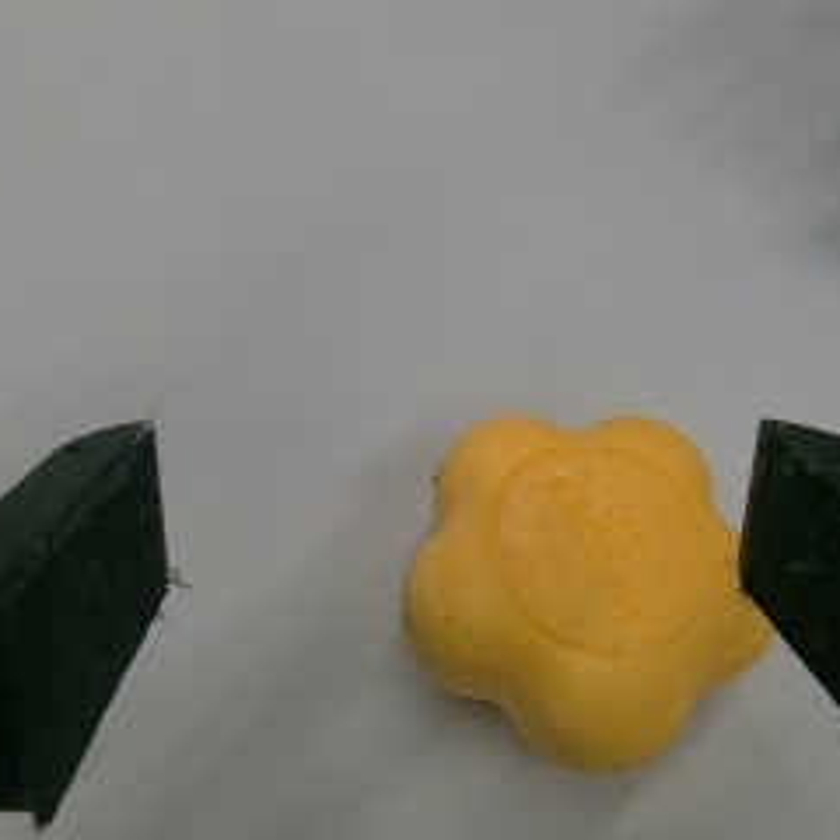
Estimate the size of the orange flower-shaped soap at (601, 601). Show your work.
Real size ≈ 5.8 cm
Edges: (452, 445), (694, 699)
Apparent size = √((694 - 452)² + (699 - 445)²) = 351 px
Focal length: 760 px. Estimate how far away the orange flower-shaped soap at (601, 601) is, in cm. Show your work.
Depth = focal length × real size / apparent size = 760 × 5.8 / 351 = 12.6 cm
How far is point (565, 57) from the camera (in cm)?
25.5
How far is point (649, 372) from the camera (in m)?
0.19
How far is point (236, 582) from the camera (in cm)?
15.8
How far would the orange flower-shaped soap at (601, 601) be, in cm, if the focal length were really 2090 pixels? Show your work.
Depth = focal length × real size / apparent size = 2090 × 5.8 / 351 = 34.5 cm
